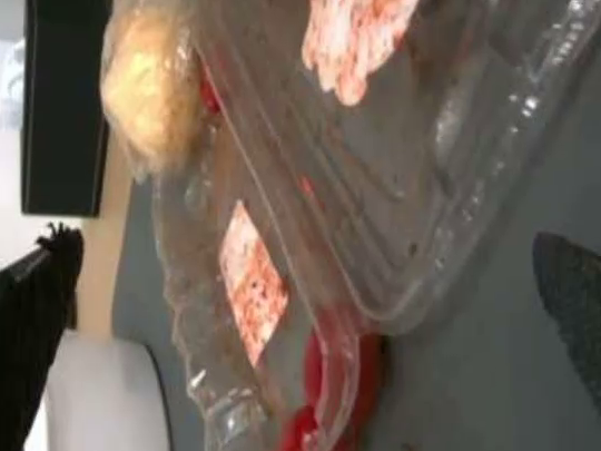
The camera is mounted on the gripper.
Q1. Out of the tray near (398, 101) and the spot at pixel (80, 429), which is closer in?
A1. That's the tray near (398, 101).

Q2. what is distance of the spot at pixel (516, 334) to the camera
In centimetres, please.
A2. The spot at pixel (516, 334) sits about 14.5 cm away.

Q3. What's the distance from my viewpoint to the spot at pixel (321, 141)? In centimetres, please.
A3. The camera is 22.1 cm from the spot at pixel (321, 141).

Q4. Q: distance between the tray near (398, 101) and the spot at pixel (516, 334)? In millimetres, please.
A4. About 70 mm.

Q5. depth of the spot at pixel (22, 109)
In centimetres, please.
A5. Depth: 61.9 cm.

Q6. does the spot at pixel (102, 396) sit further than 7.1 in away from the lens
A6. Yes.

